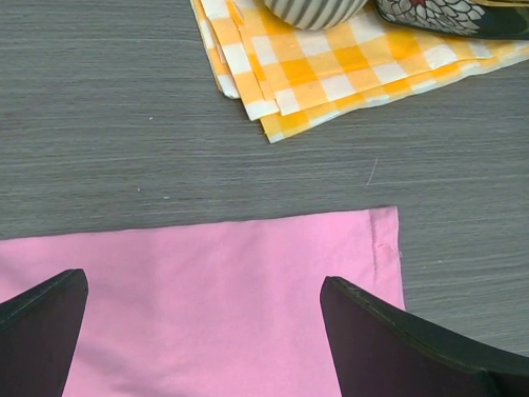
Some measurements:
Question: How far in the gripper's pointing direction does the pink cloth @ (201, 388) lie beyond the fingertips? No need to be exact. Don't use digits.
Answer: Three centimetres.

